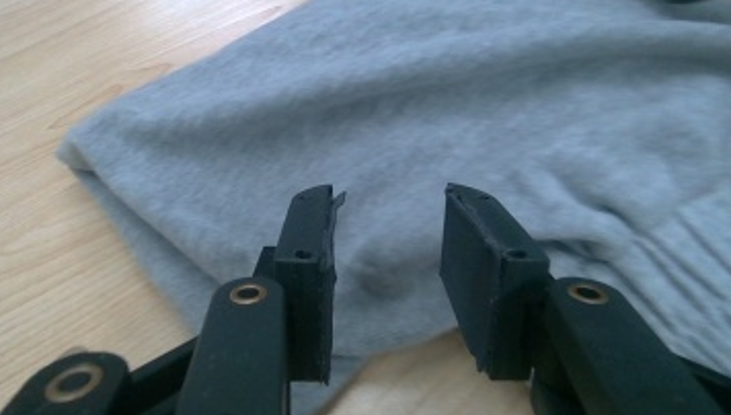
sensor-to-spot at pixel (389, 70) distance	150 mm
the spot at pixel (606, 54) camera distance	159 mm
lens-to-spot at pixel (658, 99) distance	150 mm
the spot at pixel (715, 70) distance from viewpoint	163 mm
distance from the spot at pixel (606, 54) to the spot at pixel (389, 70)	78 mm
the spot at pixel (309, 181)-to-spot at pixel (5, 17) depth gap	82 mm
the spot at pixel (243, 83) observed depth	161 mm
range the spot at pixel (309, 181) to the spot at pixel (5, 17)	220 mm
